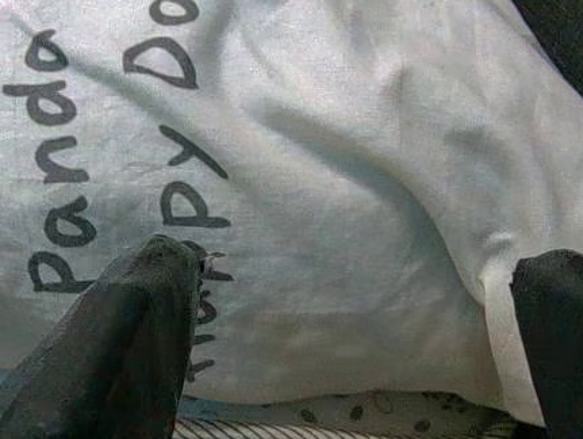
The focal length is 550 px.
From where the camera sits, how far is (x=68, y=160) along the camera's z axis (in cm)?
17.5

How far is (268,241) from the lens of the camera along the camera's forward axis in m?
0.183

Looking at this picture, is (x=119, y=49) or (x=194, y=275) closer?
(x=194, y=275)

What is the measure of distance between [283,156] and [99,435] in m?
0.127

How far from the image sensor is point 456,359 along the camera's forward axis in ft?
0.681

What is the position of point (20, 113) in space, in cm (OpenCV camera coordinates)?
(-8.4, -3.3, 17.7)

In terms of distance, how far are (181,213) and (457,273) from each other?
97 mm

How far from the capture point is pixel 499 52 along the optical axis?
0.207m

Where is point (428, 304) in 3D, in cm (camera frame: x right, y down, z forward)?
(4.9, 3.0, 19.5)

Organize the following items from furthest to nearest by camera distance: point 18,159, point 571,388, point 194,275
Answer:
point 18,159 > point 194,275 > point 571,388

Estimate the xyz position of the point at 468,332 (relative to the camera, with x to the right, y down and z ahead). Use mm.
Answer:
(66, 42, 201)

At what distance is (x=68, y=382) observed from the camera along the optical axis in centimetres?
6.1

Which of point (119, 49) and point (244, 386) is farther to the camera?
point (244, 386)

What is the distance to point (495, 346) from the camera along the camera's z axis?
0.192 meters

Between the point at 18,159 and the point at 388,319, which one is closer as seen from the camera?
the point at 18,159

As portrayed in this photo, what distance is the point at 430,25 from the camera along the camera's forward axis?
0.681 feet

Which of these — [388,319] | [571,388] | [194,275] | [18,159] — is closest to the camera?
[571,388]

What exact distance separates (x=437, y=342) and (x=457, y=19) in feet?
0.408

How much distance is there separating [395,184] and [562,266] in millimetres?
97

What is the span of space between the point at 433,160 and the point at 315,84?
46mm

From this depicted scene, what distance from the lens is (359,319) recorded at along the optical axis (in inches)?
7.70

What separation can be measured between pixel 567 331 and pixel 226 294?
126 millimetres

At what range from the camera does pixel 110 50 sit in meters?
0.183
